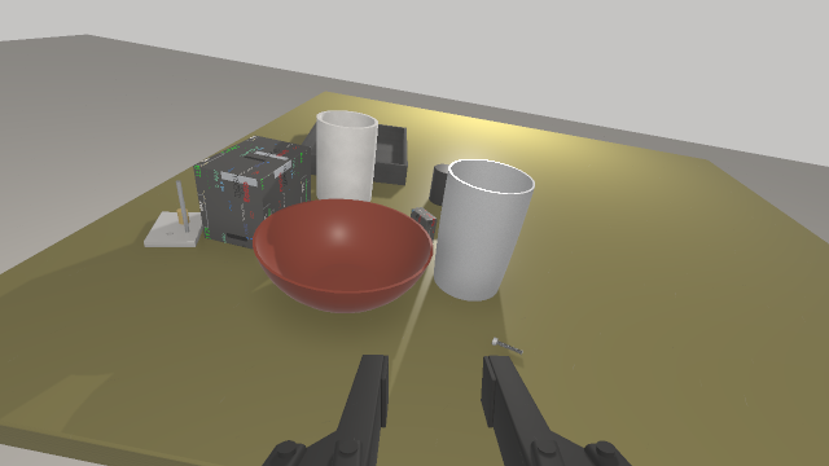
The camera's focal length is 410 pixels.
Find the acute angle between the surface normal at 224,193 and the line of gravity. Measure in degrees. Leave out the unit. 90
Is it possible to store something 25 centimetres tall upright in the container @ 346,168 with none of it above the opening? no
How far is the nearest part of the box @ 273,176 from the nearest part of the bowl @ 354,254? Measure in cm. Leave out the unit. 2
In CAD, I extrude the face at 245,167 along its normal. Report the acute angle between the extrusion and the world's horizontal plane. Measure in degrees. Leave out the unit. 90
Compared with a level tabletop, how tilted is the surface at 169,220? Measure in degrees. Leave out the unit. 0
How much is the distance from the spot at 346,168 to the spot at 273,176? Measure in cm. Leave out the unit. 13
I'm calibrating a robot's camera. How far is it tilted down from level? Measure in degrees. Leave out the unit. 30
